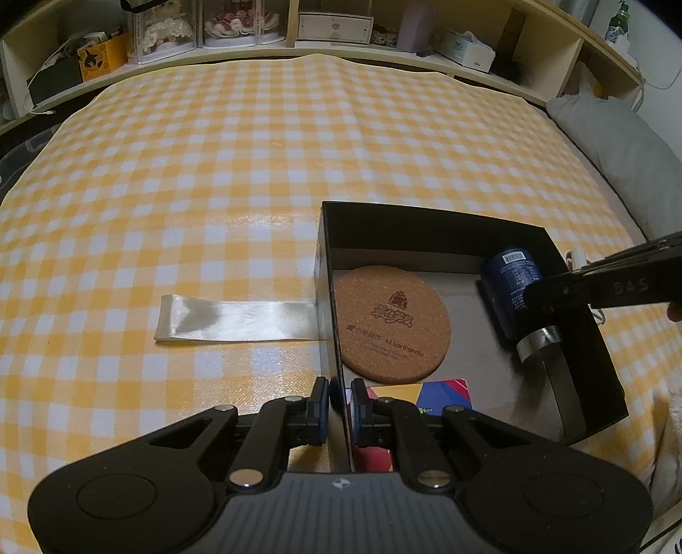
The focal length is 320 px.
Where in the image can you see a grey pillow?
[617, 144]

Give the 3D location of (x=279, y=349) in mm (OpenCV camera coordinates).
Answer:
(-41, 26, 211)

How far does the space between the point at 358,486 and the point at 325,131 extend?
397 millimetres

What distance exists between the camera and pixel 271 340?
0.214m

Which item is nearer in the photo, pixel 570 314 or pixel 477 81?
pixel 570 314

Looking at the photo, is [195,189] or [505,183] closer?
[195,189]

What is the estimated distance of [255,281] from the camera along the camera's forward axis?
237 mm

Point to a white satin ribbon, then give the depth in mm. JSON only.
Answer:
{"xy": [237, 318], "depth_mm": 216}

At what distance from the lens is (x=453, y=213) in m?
0.216

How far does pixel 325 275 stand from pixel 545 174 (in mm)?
467

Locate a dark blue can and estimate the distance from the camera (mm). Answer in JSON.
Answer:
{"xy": [514, 293], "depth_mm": 218}

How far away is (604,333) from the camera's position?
0.262 metres

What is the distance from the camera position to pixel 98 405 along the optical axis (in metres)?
0.163

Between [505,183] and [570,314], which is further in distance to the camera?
[505,183]

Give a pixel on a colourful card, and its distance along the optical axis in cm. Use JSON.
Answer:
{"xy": [431, 393], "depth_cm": 18.8}

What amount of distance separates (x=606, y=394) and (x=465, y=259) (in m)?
0.166

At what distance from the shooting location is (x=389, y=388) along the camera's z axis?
20.2 cm

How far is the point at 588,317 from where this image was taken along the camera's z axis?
18.9 cm

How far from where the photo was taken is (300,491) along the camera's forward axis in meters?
0.056

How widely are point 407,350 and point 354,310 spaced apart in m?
0.047

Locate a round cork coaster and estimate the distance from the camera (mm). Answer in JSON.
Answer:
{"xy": [390, 323], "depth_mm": 226}

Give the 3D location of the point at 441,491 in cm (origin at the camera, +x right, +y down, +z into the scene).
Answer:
(2.1, 3.8, 5.6)

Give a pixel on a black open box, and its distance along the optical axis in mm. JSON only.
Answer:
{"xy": [431, 217], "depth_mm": 219}
